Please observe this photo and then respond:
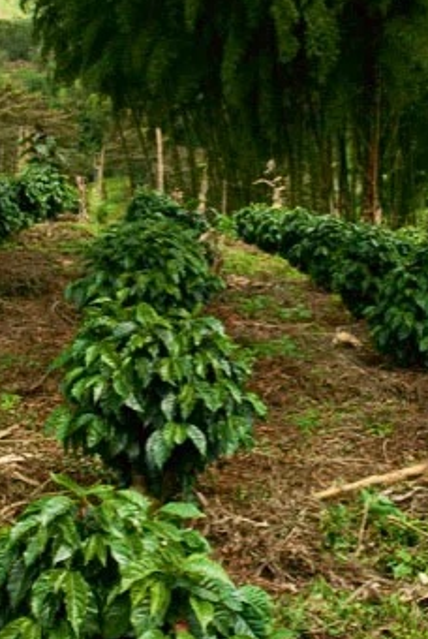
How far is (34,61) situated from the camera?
2765 cm

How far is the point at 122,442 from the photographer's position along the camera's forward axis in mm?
3152

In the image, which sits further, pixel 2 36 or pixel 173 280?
pixel 2 36

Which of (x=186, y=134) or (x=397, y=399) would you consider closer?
(x=397, y=399)

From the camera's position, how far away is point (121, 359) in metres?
3.12

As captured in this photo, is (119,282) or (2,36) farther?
(2,36)

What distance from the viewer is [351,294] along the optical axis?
626 cm

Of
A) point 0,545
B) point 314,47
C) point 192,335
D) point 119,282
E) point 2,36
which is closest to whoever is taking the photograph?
point 0,545

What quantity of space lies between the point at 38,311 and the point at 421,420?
2398 mm

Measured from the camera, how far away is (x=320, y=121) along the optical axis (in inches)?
374

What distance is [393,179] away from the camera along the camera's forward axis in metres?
10.6

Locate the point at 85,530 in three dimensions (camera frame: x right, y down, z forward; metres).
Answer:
(-0.24, 0.40, 2.10)

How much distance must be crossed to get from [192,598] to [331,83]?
24.3ft

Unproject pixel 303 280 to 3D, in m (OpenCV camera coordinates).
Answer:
(0.63, -0.28, 7.81)

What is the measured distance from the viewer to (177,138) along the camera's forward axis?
1065 centimetres

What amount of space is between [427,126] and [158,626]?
873 centimetres

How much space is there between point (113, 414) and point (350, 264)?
3.27 meters

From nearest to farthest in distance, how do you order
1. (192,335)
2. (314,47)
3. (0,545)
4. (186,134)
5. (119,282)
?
(0,545) < (192,335) < (119,282) < (314,47) < (186,134)

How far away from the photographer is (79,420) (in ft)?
10.1

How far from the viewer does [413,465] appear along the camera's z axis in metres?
4.07

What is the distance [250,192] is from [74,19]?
233 cm

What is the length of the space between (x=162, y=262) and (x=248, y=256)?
12.4 ft

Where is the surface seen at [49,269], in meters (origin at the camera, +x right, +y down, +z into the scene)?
(-1.05, -0.32, 7.11)
